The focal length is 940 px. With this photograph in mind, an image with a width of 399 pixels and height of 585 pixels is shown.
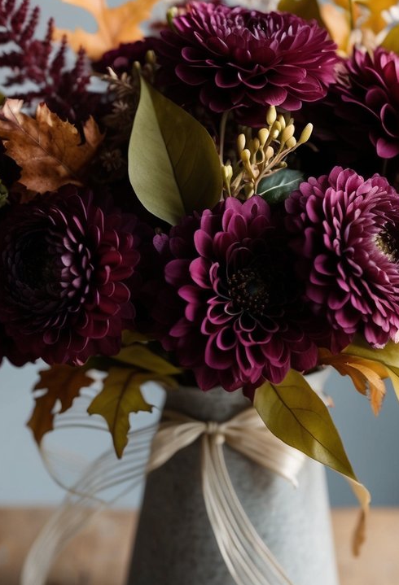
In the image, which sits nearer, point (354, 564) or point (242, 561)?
point (242, 561)

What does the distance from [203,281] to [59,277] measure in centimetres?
8

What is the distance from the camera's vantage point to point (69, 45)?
2.24 ft

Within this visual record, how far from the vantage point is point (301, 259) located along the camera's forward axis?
1.60ft

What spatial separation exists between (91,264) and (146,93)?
0.34 feet

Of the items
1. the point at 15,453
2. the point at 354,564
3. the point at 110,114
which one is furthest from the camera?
the point at 15,453

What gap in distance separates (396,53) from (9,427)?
0.84 m

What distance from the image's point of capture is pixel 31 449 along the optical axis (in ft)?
4.32

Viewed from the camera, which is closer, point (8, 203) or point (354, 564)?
point (8, 203)

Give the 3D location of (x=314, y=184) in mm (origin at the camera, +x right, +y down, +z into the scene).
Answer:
(60, -57, 490)

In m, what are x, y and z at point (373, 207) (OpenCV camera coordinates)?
(0.09, -0.04, 0.49)

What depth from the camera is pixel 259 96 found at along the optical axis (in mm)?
502

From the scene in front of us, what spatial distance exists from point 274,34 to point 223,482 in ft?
0.95

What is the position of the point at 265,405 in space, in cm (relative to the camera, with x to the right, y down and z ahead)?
(4, 6, 54)

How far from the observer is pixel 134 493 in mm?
1317

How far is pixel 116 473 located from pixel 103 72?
0.98ft

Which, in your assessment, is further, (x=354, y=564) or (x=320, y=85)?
(x=354, y=564)

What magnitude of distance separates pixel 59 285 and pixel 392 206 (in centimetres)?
18

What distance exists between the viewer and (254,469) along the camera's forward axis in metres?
0.64

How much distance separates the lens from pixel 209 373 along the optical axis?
498mm

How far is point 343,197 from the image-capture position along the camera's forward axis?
49 cm

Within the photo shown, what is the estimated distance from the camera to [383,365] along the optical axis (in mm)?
547

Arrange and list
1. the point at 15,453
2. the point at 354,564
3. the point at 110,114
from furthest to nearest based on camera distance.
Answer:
the point at 15,453
the point at 354,564
the point at 110,114
